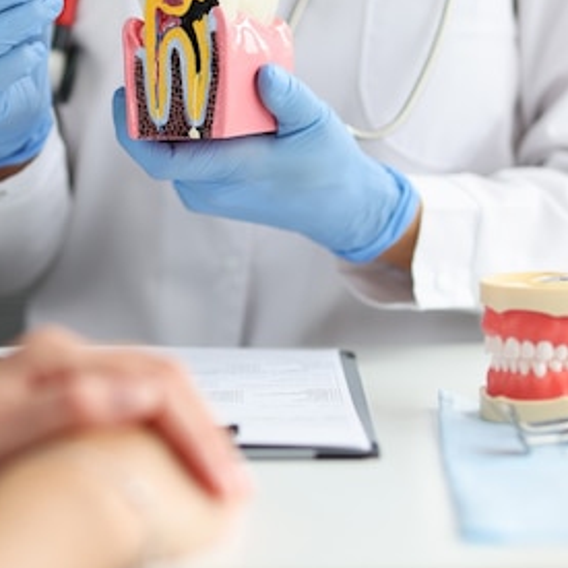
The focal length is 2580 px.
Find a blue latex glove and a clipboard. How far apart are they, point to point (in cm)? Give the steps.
Blue latex glove: pixel (290, 174), depth: about 135.8 cm
Clipboard: pixel (232, 389), depth: about 123.9 cm
Difference across the image: about 10.9 cm
Depth difference = 135.8 - 123.9 = 11.9 cm
Straight-line distance = sqrt(difference across the image^2 + depth difference^2) = sqrt(10.9^2 + 11.9^2) = 16.1 cm
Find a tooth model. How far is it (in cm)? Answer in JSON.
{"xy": [203, 48], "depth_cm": 129.1}
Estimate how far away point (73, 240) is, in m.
1.538
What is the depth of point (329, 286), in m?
1.473
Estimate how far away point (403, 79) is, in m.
1.464
